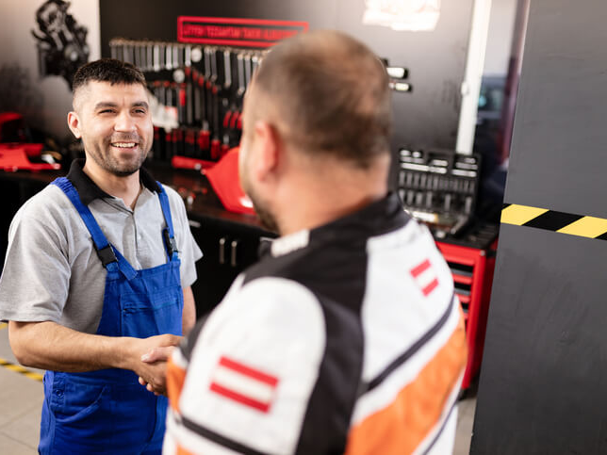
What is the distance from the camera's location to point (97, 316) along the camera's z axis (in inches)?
62.1

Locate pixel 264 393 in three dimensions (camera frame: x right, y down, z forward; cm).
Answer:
(-4, 18, 63)

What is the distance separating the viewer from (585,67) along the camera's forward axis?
1.80m

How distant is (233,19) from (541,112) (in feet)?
9.53

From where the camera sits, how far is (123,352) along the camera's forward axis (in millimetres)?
1352

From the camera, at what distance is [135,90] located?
1.72 meters

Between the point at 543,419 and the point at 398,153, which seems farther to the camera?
the point at 398,153

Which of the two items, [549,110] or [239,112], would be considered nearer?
[549,110]

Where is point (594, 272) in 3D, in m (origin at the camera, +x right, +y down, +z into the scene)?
(0.95, 0.15, 1.91)

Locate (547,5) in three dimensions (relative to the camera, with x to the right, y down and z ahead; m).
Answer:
(0.77, -0.70, 1.84)

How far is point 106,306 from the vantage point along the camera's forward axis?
157 cm

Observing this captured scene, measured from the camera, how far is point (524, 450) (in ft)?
7.04

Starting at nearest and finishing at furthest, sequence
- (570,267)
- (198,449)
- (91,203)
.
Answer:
(198,449) < (91,203) < (570,267)

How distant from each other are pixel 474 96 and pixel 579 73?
187cm

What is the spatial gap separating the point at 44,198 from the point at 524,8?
9.97 feet

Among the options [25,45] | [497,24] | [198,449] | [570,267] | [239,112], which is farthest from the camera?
[25,45]

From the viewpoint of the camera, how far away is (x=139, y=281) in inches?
63.9

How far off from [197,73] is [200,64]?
66 mm

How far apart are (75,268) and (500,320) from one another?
1.46 metres

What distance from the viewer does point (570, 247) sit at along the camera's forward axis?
1.93 m

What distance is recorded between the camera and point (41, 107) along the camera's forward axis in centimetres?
519

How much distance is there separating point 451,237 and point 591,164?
1.35 m

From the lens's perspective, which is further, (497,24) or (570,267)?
(497,24)
